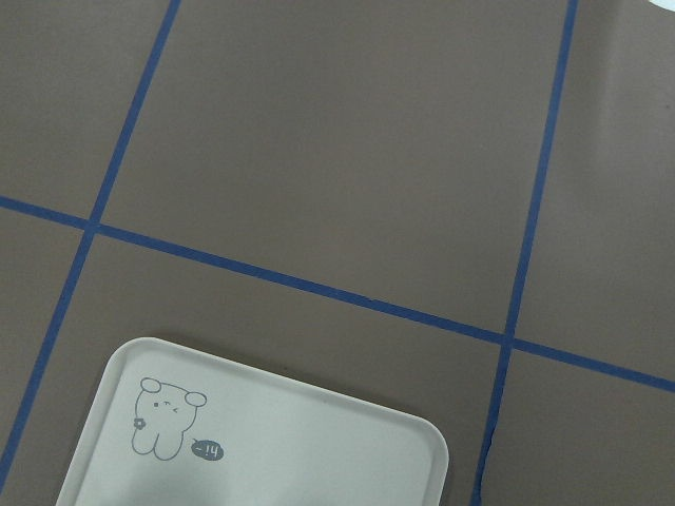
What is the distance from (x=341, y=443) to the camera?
1.428ft

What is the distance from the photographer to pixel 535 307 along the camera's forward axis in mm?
468

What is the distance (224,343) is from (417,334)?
17.8cm

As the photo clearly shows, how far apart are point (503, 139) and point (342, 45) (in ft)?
0.623

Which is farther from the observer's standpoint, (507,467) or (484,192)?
(484,192)

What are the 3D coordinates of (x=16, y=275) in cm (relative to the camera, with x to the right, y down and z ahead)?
(-29.2, 1.8, 44.4)

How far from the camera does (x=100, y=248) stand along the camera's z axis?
0.453 m

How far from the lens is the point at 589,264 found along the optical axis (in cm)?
47.9

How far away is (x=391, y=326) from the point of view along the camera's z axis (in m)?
0.457

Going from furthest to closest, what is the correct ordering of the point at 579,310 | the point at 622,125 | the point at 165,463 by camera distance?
the point at 622,125, the point at 579,310, the point at 165,463

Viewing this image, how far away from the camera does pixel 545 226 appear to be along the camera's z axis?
48.2 cm

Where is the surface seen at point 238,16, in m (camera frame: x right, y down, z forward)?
(-0.101, -0.245, 0.501)

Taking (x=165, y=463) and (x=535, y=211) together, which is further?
(x=535, y=211)

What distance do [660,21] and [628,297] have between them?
12.15 inches

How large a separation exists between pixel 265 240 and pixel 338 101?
6.25 inches

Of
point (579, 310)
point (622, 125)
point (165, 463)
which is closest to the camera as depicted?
point (165, 463)

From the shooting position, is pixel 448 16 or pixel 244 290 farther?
pixel 448 16

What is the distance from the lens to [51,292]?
0.443m

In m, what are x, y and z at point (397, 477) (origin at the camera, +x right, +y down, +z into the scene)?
(0.052, 0.195, 0.433)

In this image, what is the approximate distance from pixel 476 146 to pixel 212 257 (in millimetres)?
281

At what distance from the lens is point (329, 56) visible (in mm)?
499

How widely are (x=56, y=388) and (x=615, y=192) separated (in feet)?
1.836

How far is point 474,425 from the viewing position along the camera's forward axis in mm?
446
